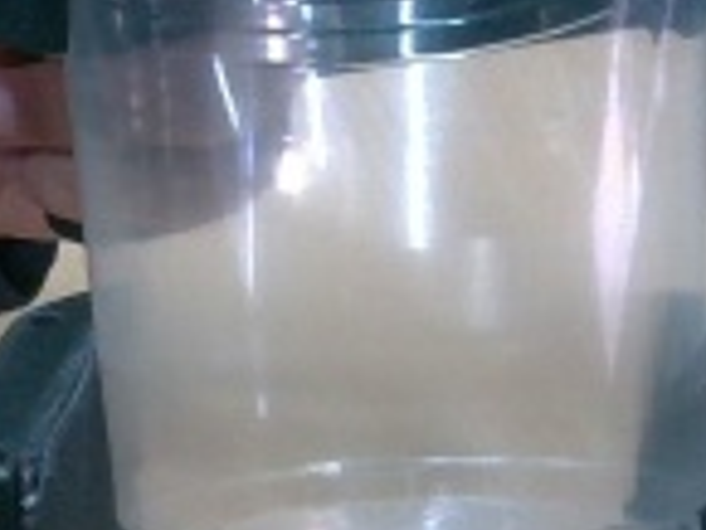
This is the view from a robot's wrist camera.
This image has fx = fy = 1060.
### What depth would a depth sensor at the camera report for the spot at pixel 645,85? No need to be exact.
about 3 in

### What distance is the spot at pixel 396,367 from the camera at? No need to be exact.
about 3 in

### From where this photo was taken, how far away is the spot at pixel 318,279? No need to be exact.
about 3 in

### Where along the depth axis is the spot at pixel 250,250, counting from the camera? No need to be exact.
about 3 in

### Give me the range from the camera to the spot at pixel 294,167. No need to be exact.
about 3 in

